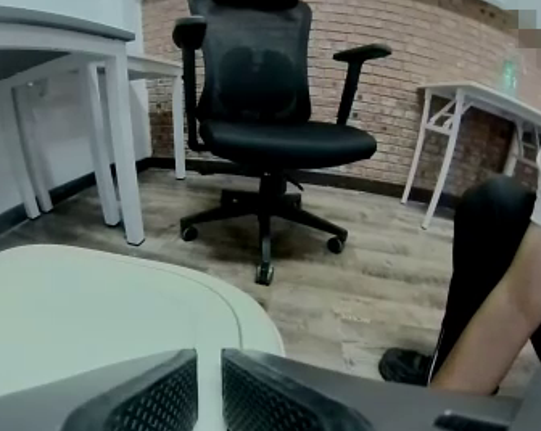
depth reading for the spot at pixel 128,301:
14 centimetres
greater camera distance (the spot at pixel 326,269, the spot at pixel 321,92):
the spot at pixel 321,92
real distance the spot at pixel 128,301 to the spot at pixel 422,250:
127 centimetres
